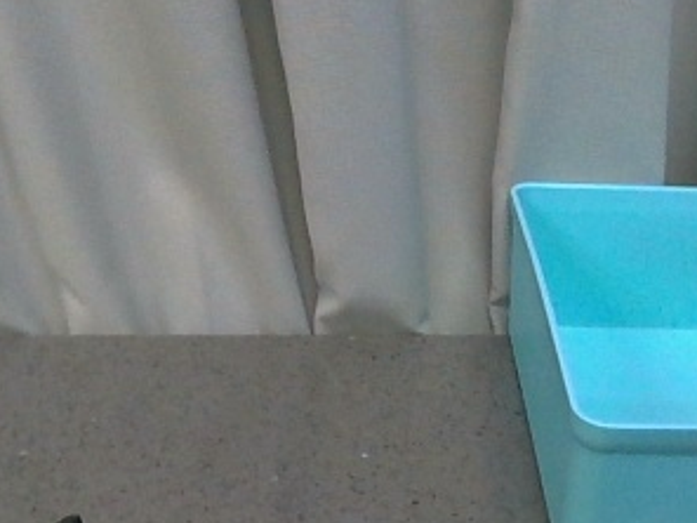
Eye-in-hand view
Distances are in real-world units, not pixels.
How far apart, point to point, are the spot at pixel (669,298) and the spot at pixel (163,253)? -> ~33.0 cm
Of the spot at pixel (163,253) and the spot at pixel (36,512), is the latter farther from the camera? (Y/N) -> N
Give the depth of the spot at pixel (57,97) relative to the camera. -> ~55.4 cm
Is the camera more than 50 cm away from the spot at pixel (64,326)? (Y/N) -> Y
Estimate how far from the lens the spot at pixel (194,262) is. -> ~60.8 cm
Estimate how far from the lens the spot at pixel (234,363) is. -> ~59.7 cm
